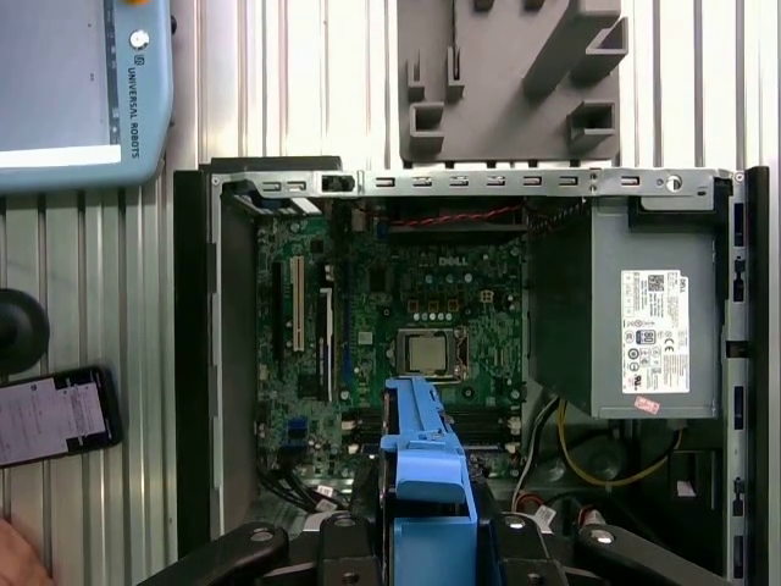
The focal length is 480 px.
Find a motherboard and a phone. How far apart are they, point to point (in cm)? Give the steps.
Motherboard: at (359, 310), depth ≈ 44.4 cm
Phone: at (64, 414), depth ≈ 45.2 cm
Difference across the image ≈ 29.8 cm
Depth difference = 45.2 - 44.4 = 0.8 cm
Total distance = √(difference across the image² + depth difference²) = √(29.8² + 0.8²) = 29.8 cm
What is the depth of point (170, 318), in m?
0.460
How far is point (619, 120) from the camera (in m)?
0.455
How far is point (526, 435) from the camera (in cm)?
44.7
